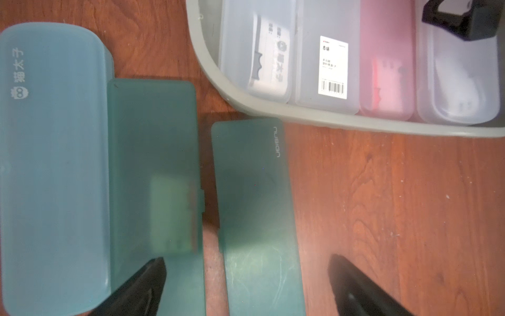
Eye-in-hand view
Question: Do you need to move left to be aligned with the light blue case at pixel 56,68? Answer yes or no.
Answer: Yes

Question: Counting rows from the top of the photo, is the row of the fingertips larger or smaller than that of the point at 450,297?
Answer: Smaller

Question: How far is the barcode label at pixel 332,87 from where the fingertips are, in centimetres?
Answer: ~16.6 centimetres

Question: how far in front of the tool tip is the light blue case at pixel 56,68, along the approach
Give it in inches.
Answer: ~3.8 inches

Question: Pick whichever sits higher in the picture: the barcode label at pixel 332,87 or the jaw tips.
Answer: The barcode label at pixel 332,87

